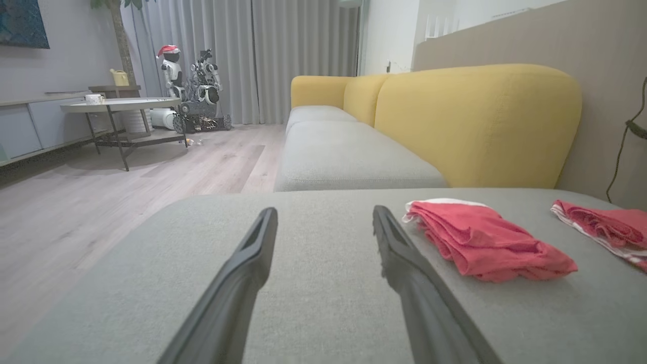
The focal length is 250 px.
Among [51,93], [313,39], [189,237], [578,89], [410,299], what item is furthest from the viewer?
[313,39]

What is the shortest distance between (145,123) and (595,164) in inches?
142.78

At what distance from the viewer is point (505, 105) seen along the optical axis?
0.665 m

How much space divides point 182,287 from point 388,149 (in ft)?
2.884

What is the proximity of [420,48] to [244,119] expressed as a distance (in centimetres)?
273.6

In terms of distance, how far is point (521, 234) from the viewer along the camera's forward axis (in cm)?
33.9

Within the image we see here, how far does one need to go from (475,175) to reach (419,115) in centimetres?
43.8

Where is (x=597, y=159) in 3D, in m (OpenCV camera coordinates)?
(0.777, -0.095, 0.661)

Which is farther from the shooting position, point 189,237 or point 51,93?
point 51,93

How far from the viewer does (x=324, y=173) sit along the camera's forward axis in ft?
2.537

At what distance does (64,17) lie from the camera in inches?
81.44

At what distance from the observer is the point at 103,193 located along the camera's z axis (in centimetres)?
140.2

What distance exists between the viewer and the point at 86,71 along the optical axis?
7.691 feet

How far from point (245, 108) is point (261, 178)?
7.947 ft

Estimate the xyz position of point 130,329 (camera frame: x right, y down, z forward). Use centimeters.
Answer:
(-20.1, 14.3, 24.8)

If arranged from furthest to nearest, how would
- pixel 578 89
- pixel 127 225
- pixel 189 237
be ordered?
1. pixel 127 225
2. pixel 578 89
3. pixel 189 237

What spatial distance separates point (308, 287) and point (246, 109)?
380.9cm

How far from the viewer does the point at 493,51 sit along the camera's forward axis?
1.066 m

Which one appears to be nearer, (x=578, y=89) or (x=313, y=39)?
(x=578, y=89)

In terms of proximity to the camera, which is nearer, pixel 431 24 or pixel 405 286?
pixel 405 286

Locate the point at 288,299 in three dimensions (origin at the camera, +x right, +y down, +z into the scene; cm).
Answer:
(-4.0, 12.3, 28.3)

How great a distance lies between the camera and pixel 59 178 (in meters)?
1.581

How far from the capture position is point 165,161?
1970 millimetres
